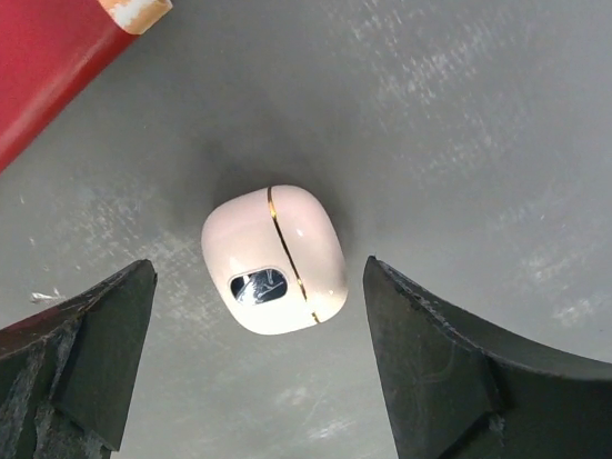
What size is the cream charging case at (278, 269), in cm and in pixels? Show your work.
True size ≈ 5.0 cm
Edges: (250, 194), (300, 328)
Size in the image = sqrt((300 - 250)^2 + (328 - 194)^2) = 143 px
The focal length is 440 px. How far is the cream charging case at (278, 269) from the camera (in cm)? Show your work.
Distance = focal length * true size / size in the image = 440 * 5.0 / 143 = 15.4 cm
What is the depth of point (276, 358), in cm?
18.8
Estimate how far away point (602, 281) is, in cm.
16.8
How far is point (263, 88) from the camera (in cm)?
13.9
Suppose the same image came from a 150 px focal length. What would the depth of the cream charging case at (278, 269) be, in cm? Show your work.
Distance = focal length * true size / size in the image = 150 * 5.0 / 143 = 5.2 cm
